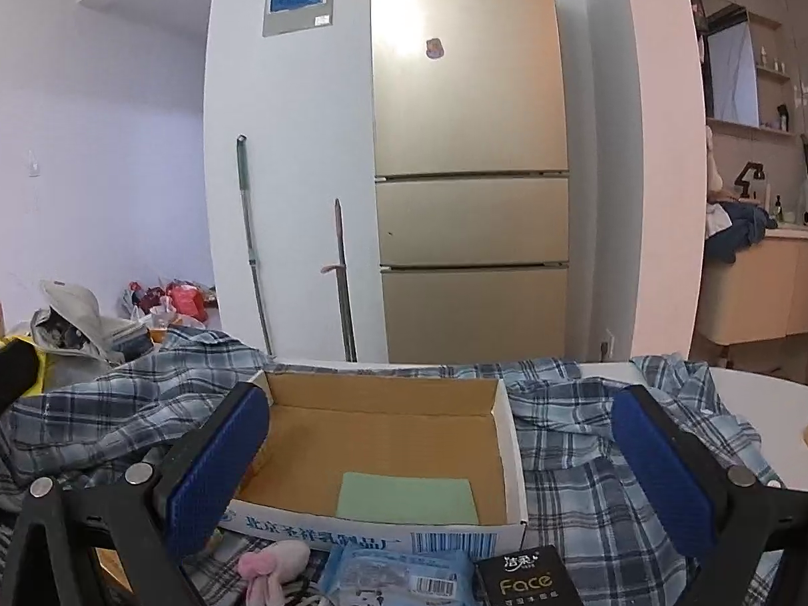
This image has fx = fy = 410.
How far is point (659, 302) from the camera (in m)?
1.153
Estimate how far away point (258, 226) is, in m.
1.644
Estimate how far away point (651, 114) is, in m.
1.032
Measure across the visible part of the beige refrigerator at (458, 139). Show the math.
Physical span ≈ 50.5 cm
Edges: (375, 142), (566, 136)
Span in the image = √((566 − 375)² + (142 − 136)²) = 191 px
